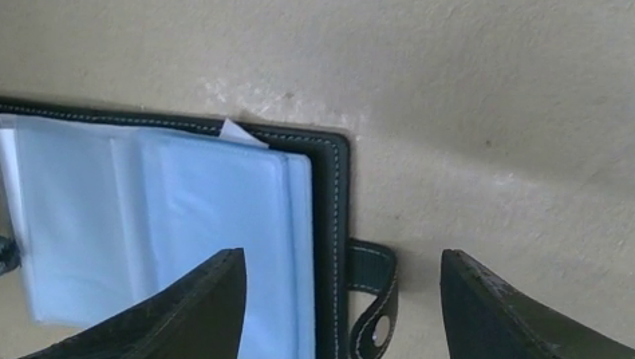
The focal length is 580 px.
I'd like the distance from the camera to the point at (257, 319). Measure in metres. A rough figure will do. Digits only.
0.23

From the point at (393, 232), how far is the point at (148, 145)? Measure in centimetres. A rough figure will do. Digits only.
10

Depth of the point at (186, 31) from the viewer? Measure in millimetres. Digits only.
204

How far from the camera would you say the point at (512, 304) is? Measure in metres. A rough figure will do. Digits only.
0.10

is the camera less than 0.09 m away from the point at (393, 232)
Nope.

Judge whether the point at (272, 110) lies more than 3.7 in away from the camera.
Yep.

